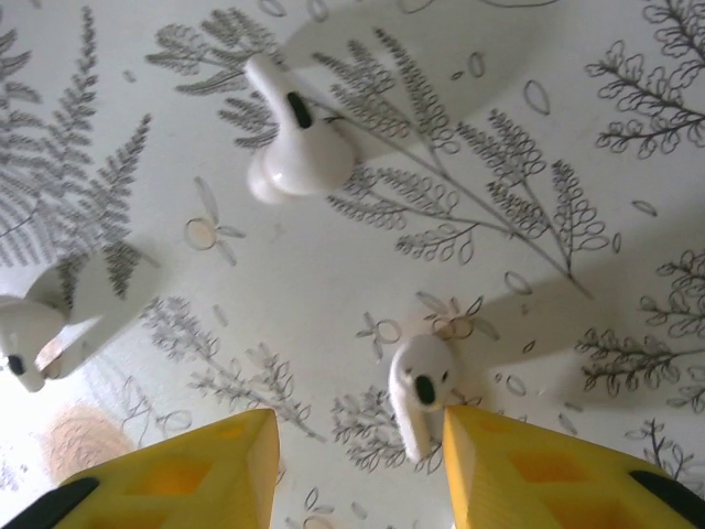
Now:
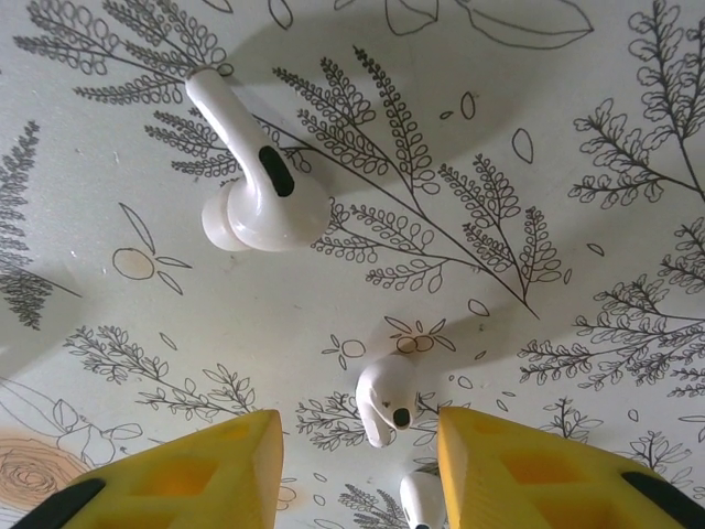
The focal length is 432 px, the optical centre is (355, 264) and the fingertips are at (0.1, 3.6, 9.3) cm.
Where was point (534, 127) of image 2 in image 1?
[545, 78]
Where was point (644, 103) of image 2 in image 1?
[660, 40]
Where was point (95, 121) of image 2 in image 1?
[186, 110]
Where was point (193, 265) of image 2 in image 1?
[245, 234]
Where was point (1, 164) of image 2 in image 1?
[124, 150]
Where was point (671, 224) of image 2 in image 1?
out of view
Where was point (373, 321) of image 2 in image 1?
[406, 298]
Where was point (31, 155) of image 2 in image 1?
[143, 141]
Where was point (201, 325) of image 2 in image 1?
[248, 298]
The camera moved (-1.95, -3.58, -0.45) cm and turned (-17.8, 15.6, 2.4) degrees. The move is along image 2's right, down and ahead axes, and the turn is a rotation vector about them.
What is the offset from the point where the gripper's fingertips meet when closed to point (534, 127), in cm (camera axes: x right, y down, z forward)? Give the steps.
In image 1: (545, 78)
Lens distortion: small
Without the rotation = (545, 78) rotated by (17.8, -15.6, -2.4) degrees = (429, -93)
Parallax in y = -93 - 127 = -220 px
Pixels from centre = -93 - 264 = -357 px
Depth = (focal length * move down - pixels from centre * move ahead) / parallax = (432 * (-3.58) - (-357) * (-0.45)) / (-220) = (-1546.56 - 160.65) / (-220) = -1707.21 / (-220) = 7.8 cm
Right of the camera = (x - centre x) * depth / focal length = (534 - 355) * 7.8 / 432 = 3.2 cm
Down from the camera = (y - centre y) * depth / focal length = (127 - 264) * 7.8 / 432 = -2.5 cm
From the fingertips = (right, down, depth) - fingertips = (3.2, -2.5, 7.8) - (0.1, 3.6, 9.3) = (3.1, -6.1, -1.5) cm
Would closing now pinch that exact spot? no
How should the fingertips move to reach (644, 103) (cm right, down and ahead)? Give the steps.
In image 1: (660, 40)
Lens distortion: small
Without the rotation = (660, 40) rotated by (17.8, -15.6, -2.4) degrees = (543, -126)
Parallax in y = -126 - 103 = -229 px
Pixels from centre = -126 - 264 = -390 px
Depth = (focal length * move down - pixels from centre * move ahead) / parallax = (432 * (-3.58) - (-390) * (-0.45)) / (-229) = (-1546.56 - 175.5) / (-229) = -1722.06 / (-229) = 7.5 cm
Right of the camera = (x - centre x) * depth / focal length = (644 - 355) * 7.5 / 432 = 5.0 cm
Down from the camera = (y - centre y) * depth / focal length = (103 - 264) * 7.5 / 432 = -2.8 cm
From the fingertips = (right, down, depth) - fingertips = (5.0, -2.8, 7.5) - (0.1, 3.6, 9.3) = (4.9, -6.4, -1.8) cm
Would closing now pinch that exact spot? no
